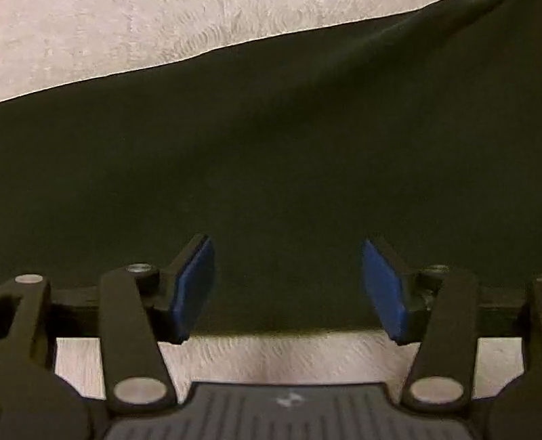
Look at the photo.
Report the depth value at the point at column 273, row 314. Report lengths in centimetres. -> 28.9
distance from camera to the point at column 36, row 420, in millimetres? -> 58
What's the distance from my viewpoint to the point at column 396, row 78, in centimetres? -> 29.6
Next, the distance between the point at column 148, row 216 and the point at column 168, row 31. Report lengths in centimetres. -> 13.5
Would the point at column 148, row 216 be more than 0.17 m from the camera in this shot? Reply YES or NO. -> YES.
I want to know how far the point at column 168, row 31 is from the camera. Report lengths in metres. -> 0.339
